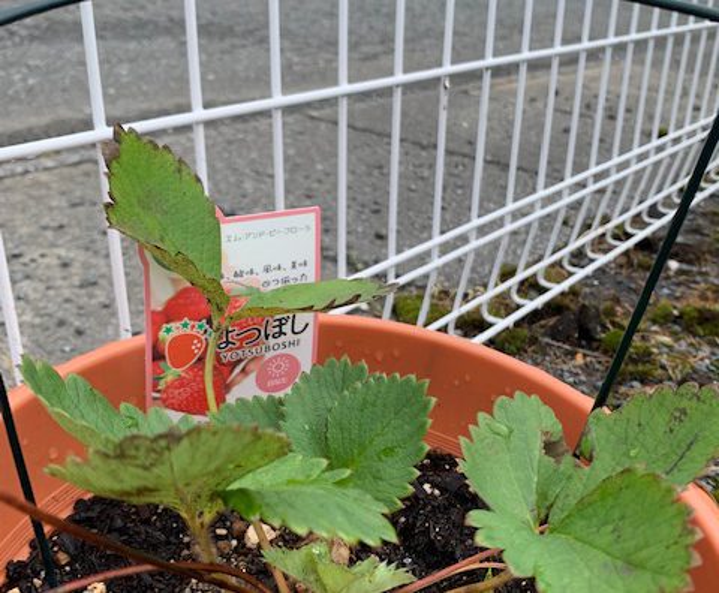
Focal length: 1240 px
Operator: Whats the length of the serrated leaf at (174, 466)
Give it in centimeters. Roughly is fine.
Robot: 7 centimeters
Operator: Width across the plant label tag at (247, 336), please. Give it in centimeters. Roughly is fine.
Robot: 9 centimeters
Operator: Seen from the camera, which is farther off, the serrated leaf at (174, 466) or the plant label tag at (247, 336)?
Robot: the plant label tag
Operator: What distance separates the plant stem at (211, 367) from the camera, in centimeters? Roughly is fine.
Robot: 49 centimeters
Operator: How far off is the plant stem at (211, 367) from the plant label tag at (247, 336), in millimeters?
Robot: 58 millimeters
